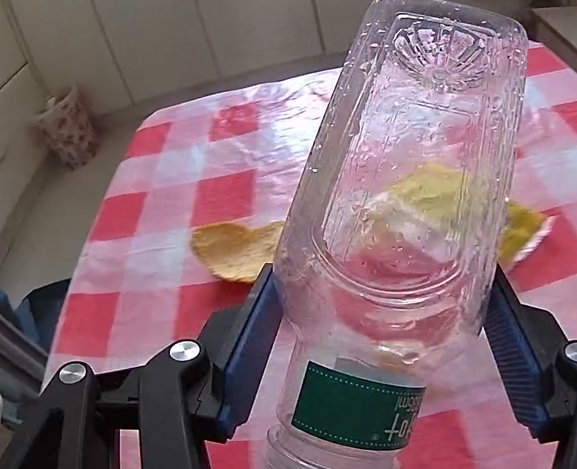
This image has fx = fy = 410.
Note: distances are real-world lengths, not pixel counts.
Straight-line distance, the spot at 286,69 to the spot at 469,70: 50.4 inches.
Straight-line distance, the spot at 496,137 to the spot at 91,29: 58.1 inches.
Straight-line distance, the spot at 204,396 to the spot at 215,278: 8.4 inches.
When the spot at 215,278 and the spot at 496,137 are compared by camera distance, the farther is the spot at 215,278.
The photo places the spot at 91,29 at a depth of 46.1 inches.
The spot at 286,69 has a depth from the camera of 50.2 inches.
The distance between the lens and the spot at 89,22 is 45.4 inches.
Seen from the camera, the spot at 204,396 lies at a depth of 2.9 inches.
